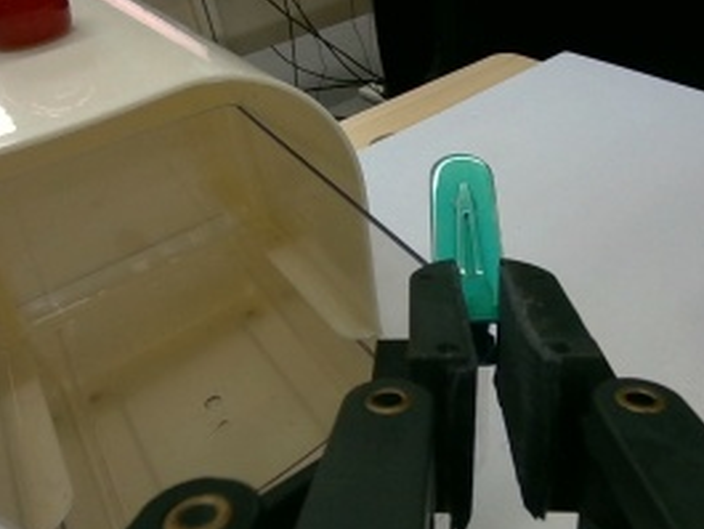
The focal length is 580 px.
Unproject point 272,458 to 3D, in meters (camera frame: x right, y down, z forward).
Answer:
(-0.037, 0.091, 0.277)

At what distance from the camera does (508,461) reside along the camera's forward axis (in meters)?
0.28

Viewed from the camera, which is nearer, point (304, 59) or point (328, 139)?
point (328, 139)

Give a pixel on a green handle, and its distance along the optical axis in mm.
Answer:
(468, 235), 119 mm

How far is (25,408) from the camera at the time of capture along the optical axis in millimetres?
215

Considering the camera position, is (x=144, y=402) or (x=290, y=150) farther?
(x=144, y=402)

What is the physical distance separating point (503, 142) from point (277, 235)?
0.996 ft

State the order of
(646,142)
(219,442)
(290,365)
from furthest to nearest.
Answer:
(646,142)
(290,365)
(219,442)

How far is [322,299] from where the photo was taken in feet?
0.76

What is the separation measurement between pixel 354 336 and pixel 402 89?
1.54m

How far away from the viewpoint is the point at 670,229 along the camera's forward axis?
379 millimetres

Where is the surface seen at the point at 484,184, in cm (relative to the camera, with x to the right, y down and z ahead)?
(2.9, -1.7, 12.2)

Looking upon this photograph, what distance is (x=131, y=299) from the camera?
0.32 m

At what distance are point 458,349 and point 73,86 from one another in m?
0.11

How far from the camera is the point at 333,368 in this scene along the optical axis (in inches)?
12.17

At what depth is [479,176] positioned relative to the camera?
0.403 ft

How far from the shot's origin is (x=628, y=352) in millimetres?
309

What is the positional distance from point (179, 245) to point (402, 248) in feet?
0.64
